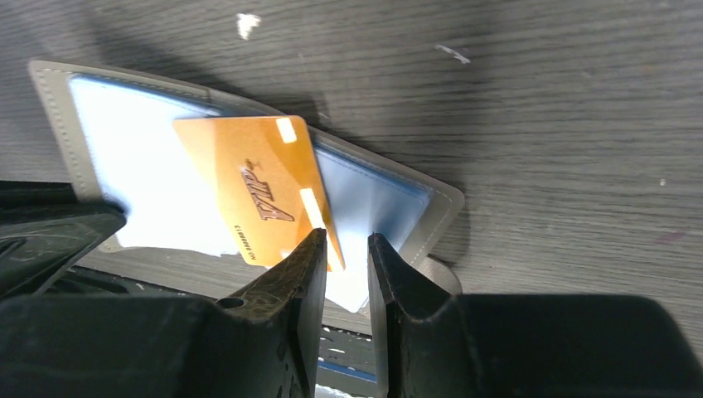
measured distance the surface at [462, 191] to the orange card @ [249, 183] = 83mm
estimated 3D distance, the surface at [346, 313] to the surface at [456, 53] = 171mm
farther object (the orange card @ [249, 183] | the surface at [356, 376]) = the surface at [356, 376]
